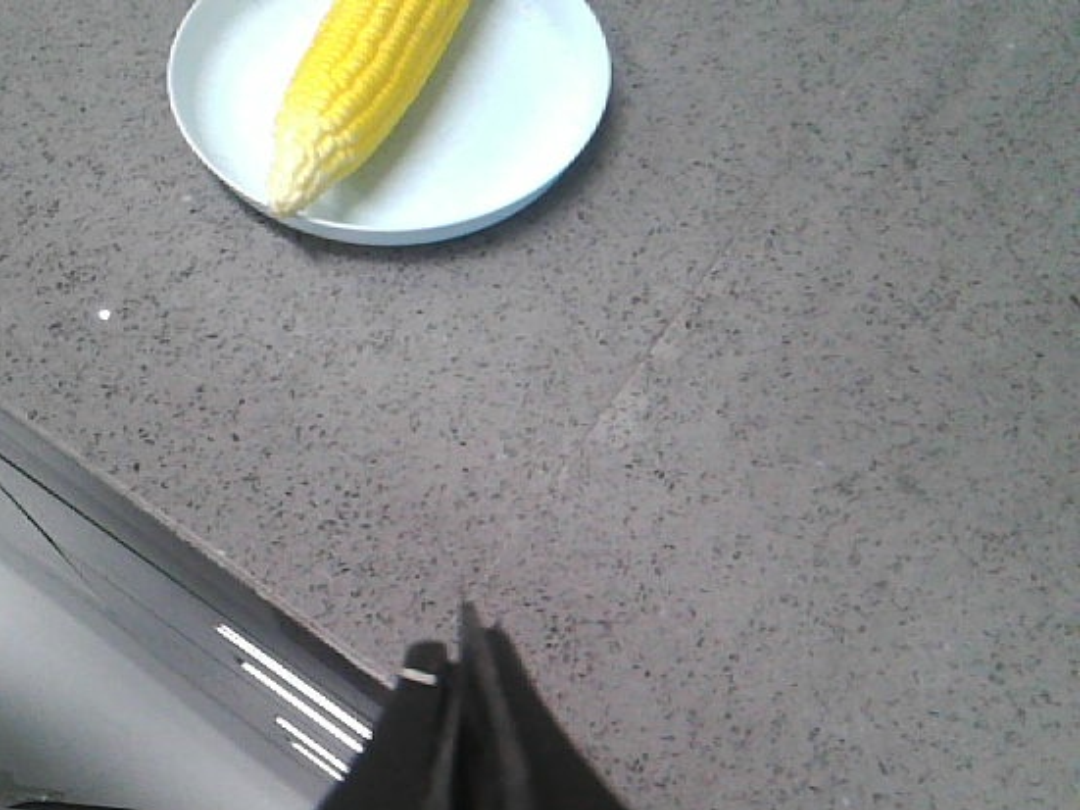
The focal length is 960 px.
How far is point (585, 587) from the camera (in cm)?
31.9
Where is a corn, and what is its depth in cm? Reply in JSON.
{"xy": [355, 77], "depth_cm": 36.7}
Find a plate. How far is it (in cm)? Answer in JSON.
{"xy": [514, 128], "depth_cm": 41.6}
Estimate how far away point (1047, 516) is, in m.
0.34
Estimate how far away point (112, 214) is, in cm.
39.1
